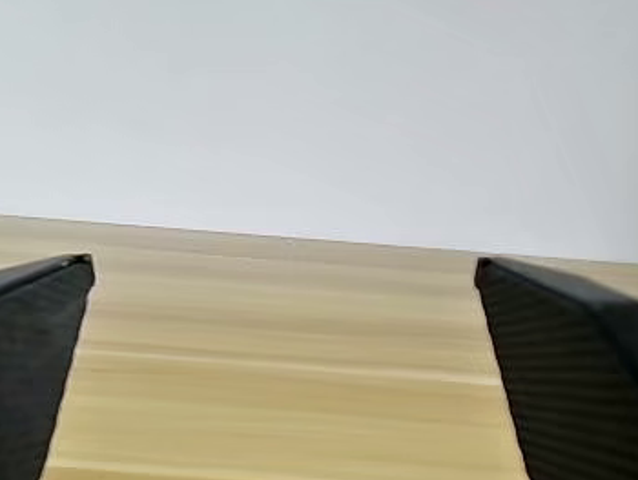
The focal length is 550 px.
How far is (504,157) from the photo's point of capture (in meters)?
0.653

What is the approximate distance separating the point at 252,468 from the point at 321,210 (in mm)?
415

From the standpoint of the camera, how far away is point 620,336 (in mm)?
68

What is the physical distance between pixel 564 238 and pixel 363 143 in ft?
0.864

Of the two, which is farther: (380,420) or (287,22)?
(287,22)

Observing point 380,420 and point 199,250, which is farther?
point 199,250

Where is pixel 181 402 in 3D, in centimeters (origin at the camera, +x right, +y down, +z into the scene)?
(-7.4, 8.6, 29.4)

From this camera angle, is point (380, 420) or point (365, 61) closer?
point (380, 420)

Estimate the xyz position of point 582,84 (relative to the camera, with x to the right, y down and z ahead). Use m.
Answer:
(0.296, -0.176, 0.641)

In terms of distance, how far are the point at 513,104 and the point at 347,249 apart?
0.822 feet

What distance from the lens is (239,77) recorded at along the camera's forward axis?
59.0 centimetres

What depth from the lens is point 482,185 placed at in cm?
65.8

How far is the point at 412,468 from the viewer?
263 millimetres

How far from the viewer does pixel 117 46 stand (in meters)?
0.563

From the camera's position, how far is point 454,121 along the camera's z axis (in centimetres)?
63.7

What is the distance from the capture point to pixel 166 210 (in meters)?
0.618

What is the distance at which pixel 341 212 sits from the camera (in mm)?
643

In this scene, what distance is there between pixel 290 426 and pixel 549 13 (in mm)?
546

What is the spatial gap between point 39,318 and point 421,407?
268 mm

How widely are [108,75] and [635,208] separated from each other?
0.625 meters

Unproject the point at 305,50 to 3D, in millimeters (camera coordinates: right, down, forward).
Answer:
(-15, -208, 594)
